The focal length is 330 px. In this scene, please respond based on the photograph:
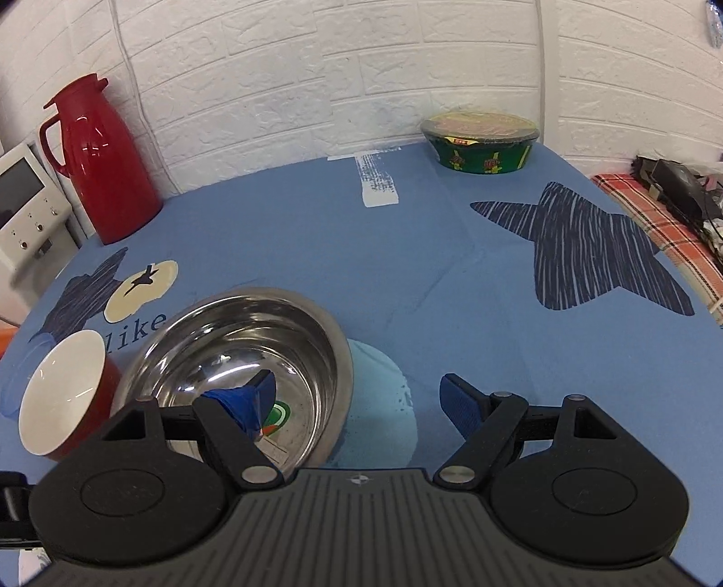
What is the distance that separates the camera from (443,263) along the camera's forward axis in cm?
26.9

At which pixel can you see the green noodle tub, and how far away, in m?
[481,143], 0.347 m

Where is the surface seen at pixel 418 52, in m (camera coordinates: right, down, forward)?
(0.085, -0.364, 0.406)

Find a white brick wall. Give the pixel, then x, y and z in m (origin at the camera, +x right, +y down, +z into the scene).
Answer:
(362,68), at (0.002, -0.341, 0.426)

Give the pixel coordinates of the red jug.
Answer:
(100, 158)

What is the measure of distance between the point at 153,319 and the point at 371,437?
0.781 ft

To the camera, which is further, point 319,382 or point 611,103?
point 611,103

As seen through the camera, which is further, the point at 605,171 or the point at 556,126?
the point at 605,171

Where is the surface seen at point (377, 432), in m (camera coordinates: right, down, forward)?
(0.009, 0.075, 0.174)

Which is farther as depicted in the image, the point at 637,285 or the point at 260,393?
the point at 637,285

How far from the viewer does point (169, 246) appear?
0.39 m

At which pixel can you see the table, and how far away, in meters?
(406, 253), 0.288 meters

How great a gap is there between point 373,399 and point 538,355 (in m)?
0.11

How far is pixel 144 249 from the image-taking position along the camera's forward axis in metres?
0.41

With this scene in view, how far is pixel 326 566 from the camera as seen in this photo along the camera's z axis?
3.5 cm

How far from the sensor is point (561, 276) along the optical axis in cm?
23.4

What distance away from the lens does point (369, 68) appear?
0.43 meters

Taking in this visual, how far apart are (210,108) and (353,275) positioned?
41.6cm

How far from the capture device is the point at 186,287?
1.014 feet

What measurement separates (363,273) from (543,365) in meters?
0.16

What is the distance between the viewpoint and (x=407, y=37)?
1.279 ft
